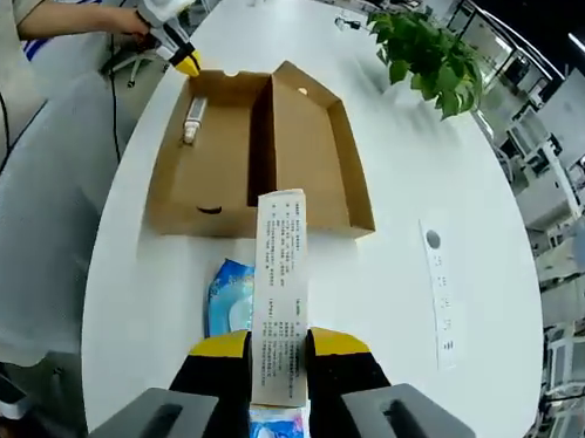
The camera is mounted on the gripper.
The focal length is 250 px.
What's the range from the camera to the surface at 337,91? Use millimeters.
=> 581 mm
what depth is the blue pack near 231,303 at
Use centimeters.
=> 27.0 cm
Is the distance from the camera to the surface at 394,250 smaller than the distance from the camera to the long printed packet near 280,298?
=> no
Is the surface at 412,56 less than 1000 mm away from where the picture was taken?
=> yes
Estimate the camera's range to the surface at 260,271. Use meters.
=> 0.122 m
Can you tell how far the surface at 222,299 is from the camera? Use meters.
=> 0.271 m
